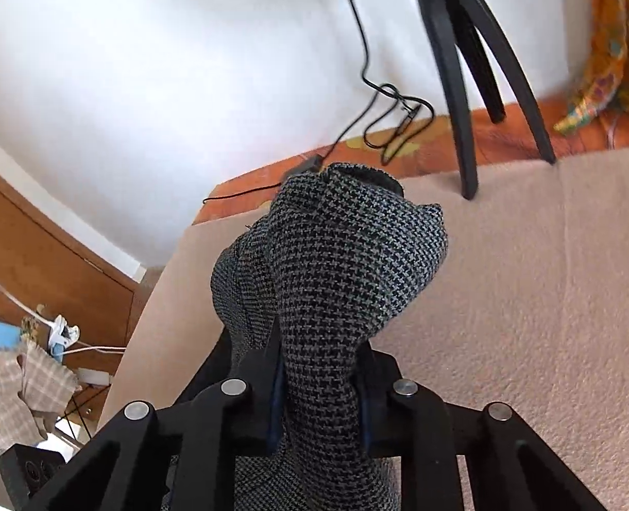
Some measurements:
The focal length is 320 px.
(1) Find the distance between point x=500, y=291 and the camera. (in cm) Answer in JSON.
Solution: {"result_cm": 17.2}
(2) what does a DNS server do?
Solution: It translates domain names into IP addresses.
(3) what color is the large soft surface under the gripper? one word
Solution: beige
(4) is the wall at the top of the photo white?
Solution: yes, it's white
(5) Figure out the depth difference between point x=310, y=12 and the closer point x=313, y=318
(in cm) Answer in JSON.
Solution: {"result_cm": 15.4}
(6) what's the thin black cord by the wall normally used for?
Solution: carrying power or signals
